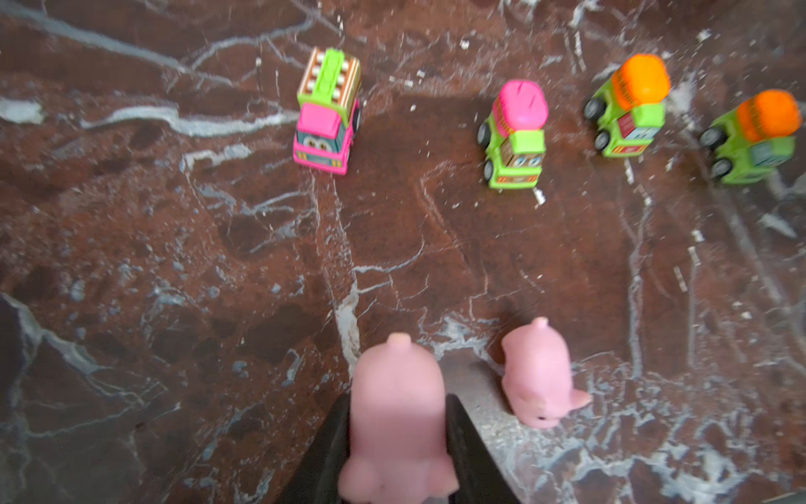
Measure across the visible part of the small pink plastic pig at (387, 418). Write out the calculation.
Real span ≈ 2.7 cm
Endpoints: (349, 418), (445, 418)
Span in the image = 445 − 349 = 96 px
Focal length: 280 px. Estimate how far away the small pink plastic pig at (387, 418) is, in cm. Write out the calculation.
Depth = focal length × real span / span in the image = 280 × 2.7 / 96 = 7.9 cm
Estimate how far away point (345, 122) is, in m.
0.15
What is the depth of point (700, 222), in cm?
19.8
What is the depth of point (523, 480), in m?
0.14
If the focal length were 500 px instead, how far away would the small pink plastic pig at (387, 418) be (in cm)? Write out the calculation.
Depth = focal length × real span / span in the image = 500 × 2.7 / 96 = 14.1 cm
